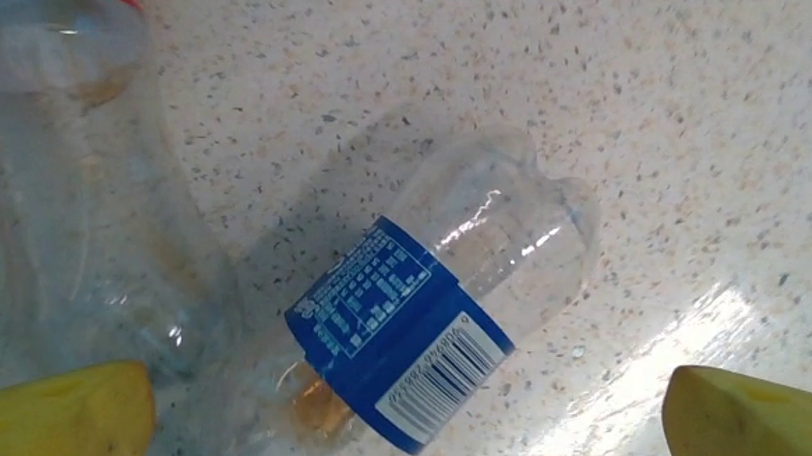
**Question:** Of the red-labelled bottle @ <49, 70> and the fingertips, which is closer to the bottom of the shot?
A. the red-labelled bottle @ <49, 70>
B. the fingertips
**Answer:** B.

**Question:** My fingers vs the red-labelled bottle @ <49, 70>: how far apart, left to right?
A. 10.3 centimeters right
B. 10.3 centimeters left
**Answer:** B.

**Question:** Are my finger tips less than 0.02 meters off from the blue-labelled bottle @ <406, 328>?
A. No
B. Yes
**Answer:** A.

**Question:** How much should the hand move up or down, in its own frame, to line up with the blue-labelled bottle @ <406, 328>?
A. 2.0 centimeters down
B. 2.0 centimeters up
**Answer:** A.

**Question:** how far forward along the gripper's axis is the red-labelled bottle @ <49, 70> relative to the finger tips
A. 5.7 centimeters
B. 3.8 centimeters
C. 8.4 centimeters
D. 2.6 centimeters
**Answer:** C.

